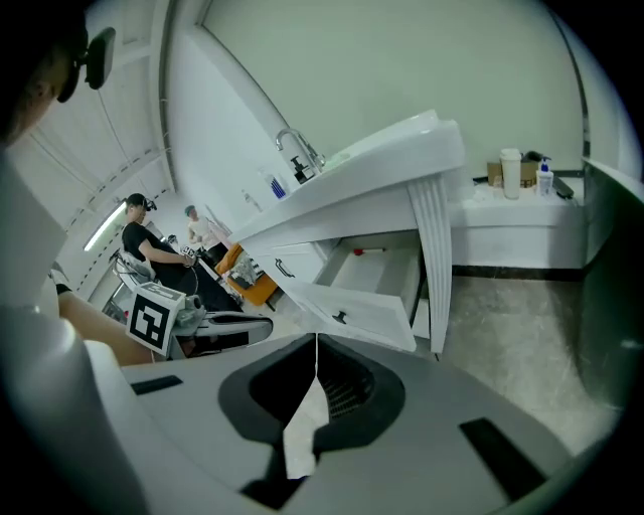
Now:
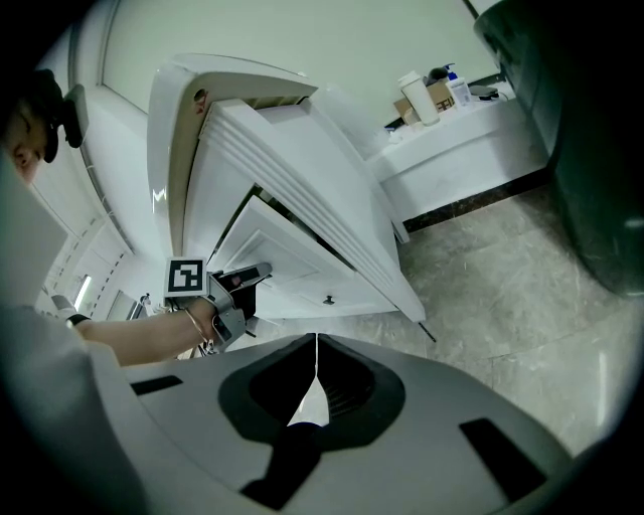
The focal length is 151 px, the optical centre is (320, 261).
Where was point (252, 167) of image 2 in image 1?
[423, 227]
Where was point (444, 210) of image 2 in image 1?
[488, 269]
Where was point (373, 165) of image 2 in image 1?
[453, 212]
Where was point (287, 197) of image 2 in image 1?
[428, 253]
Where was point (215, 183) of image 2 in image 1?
[379, 214]
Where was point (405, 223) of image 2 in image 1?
[453, 267]
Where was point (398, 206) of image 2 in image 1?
[455, 252]
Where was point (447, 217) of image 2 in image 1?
[488, 276]
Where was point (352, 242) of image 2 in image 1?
[442, 291]
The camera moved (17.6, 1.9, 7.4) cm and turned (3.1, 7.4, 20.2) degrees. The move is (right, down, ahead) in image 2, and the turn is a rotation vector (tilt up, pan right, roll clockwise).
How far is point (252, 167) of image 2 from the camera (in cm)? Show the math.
Same point in image 1: (423, 227)
Lens distortion: too large to triangulate
Depth ≈ 14.4 cm
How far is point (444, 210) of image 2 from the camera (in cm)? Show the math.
Same point in image 1: (488, 269)
Lens distortion: too large to triangulate
Depth ≈ 56.1 cm
